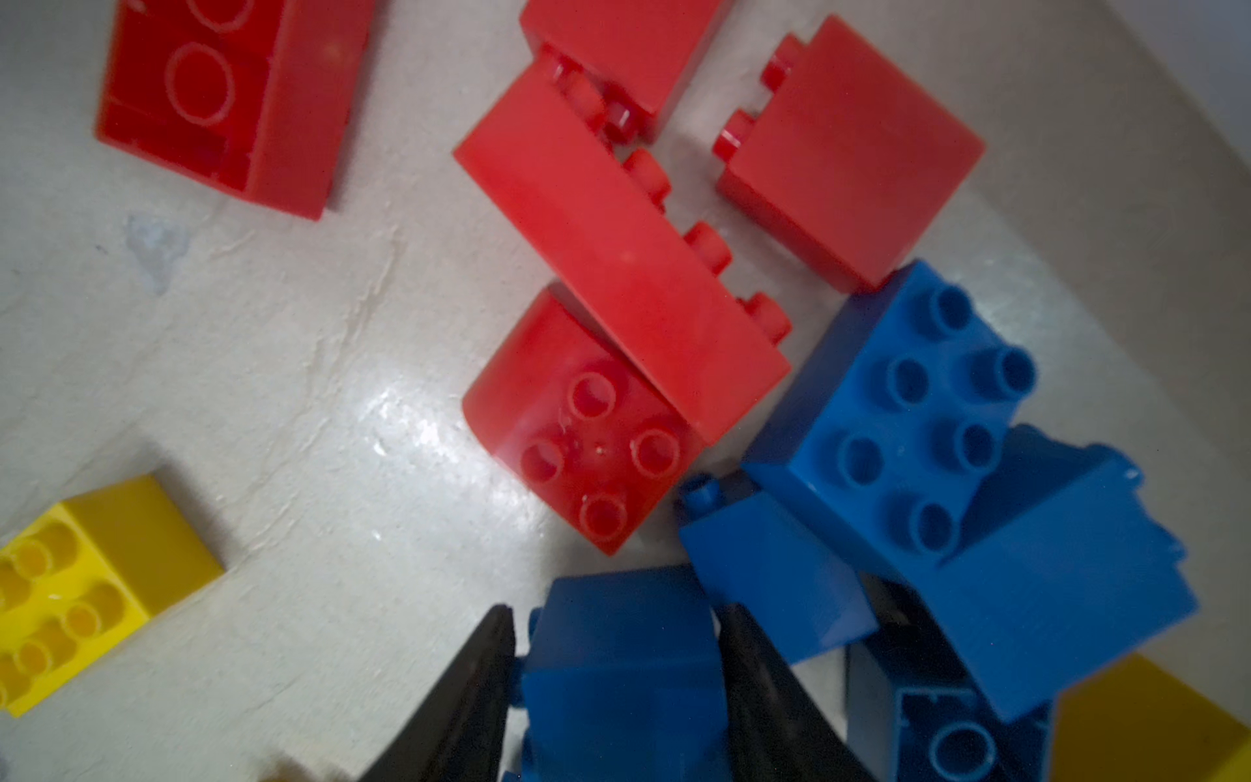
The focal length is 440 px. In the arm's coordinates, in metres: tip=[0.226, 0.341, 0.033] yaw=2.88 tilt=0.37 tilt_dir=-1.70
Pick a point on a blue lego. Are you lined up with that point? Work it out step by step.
Blue lego: at (623, 676)
Going straight down, the gripper lands at: (614, 636)
Gap right in the picture ≈ 0.003 m
Gap up in the picture ≈ 0.001 m
Picture right, in the arm's axes = (cos(yaw), sin(yaw)) = (cos(2.88), sin(2.88)) = (-0.966, 0.259)
Picture up, in the arm's axes = (-sin(yaw), cos(yaw)) = (-0.259, -0.966)
Move = gap right × picture right + gap up × picture up = 0.003 × (-0.966, 0.259) + 0.001 × (-0.259, -0.966) = (-0.003, 0.000) m
Target = tip + move = (0.226, 0.341) + (-0.003, 0.000) = (0.223, 0.341) m
Length of the move = √((-0.003)² + 0.000²) = 0.003 m
Lined up (within 0.02 m)? 0.003 < 0.02, so yes
